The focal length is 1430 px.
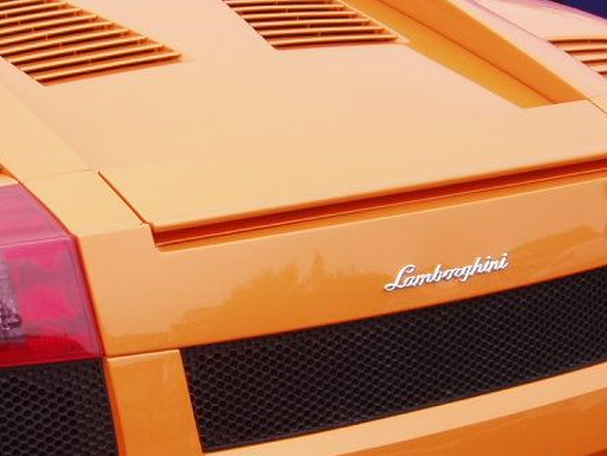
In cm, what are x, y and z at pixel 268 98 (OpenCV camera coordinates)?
(-6, -22, 245)

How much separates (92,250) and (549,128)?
846 mm

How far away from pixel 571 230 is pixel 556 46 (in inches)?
28.3

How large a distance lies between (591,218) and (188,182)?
643 mm

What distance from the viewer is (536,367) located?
2.26 m

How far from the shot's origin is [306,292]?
2.03 meters

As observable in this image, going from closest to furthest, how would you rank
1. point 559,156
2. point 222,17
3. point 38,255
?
point 38,255 < point 559,156 < point 222,17

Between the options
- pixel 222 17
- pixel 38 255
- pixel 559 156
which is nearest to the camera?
pixel 38 255

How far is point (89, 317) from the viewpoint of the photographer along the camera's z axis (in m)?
1.92

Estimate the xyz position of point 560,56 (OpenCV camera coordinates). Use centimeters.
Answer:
(48, -32, 276)

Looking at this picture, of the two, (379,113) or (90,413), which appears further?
(379,113)

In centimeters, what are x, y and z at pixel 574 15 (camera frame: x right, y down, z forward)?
(59, -47, 324)

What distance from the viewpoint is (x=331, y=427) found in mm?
2100

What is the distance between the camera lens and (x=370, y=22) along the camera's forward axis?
299 cm

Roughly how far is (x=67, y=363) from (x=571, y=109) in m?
1.03

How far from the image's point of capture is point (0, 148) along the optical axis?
7.04ft

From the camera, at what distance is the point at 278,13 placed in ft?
9.71

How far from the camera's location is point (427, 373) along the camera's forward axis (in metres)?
2.16

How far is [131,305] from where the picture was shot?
1932 mm

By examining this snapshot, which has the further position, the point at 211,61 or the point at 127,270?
the point at 211,61

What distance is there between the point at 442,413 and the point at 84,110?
761 millimetres

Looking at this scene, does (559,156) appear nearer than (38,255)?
No

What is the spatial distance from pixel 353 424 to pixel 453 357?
0.62 ft
